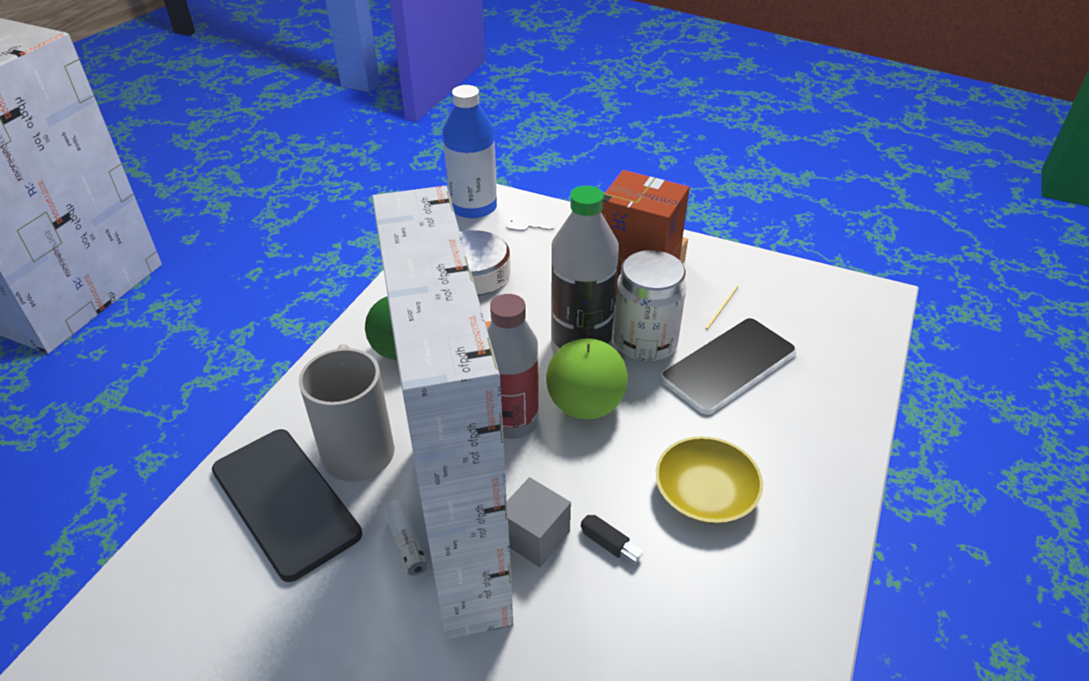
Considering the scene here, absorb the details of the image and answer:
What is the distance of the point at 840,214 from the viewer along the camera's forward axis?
2.249m

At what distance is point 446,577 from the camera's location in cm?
56.1

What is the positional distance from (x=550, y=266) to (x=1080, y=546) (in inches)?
46.77

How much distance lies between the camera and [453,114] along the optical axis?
954 mm

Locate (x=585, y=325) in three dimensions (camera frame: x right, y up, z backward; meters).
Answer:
(0.040, 0.015, -0.798)

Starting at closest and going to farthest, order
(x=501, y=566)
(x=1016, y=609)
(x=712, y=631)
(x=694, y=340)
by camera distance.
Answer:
1. (x=501, y=566)
2. (x=712, y=631)
3. (x=694, y=340)
4. (x=1016, y=609)

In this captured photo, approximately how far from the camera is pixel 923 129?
259.1 cm

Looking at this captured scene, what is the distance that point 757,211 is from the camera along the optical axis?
225.9 centimetres

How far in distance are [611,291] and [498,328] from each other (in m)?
0.147

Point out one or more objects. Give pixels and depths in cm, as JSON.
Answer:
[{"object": "phone", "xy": [727, 365], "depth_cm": 82.4}, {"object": "bottle", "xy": [470, 156], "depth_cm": 96.8}]

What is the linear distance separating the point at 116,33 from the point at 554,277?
3.106m

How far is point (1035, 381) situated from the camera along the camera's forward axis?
1779 mm

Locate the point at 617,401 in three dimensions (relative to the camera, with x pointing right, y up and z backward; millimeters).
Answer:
(67, -56, -754)

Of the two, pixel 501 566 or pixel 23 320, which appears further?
pixel 23 320

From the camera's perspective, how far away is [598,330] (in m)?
0.808

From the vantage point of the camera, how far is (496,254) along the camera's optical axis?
0.916m

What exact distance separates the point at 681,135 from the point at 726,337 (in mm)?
1844

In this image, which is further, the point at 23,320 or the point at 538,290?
the point at 23,320
